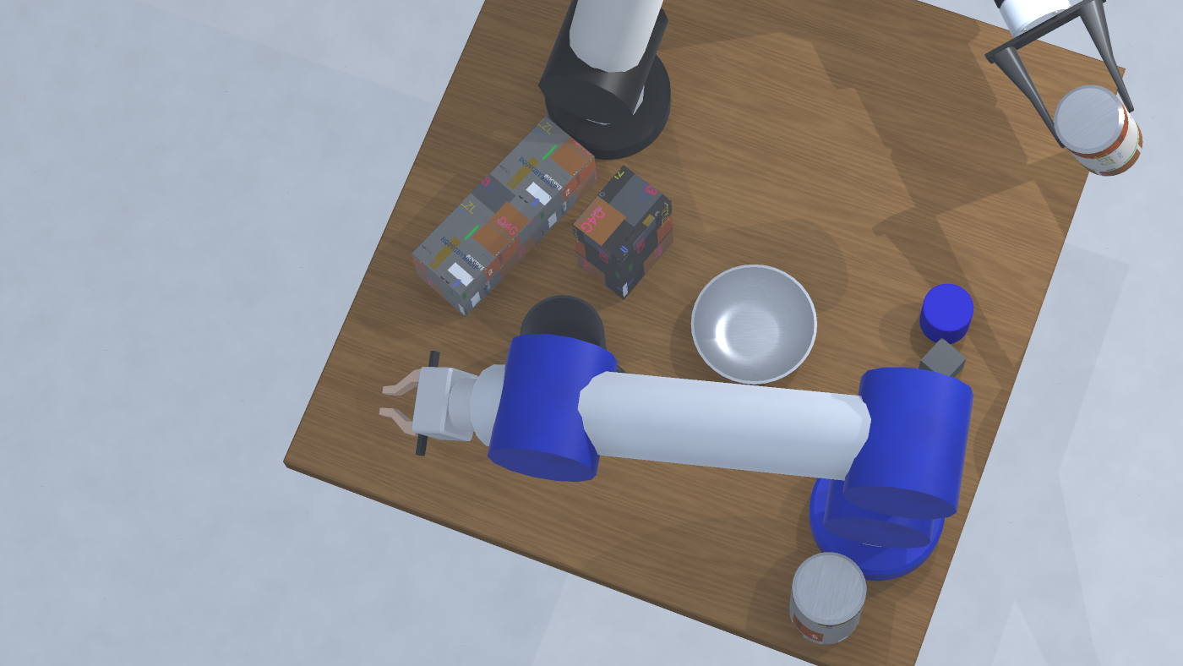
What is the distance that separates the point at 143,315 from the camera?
3.705 meters

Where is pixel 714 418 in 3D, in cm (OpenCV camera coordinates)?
(11.5, 8.0, 235.8)

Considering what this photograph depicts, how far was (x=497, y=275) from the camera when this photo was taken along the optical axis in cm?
271.3

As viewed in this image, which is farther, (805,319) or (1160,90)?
(1160,90)

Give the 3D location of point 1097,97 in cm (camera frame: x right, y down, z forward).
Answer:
(47.5, -22.1, 236.0)

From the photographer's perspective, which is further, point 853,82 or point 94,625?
point 94,625

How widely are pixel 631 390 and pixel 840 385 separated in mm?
375

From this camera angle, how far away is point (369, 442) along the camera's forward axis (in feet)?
8.819

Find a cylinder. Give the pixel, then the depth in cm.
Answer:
(946, 313), 265.4 cm

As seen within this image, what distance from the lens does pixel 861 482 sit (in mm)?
2312

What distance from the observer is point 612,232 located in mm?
2614

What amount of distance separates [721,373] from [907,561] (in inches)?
10.95

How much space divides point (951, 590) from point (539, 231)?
1082 mm

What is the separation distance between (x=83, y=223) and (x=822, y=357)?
1475 millimetres

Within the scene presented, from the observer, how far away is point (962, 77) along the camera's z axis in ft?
9.142

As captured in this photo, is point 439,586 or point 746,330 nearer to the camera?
point 746,330

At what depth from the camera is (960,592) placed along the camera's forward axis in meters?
3.520

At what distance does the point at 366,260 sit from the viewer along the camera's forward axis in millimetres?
3715
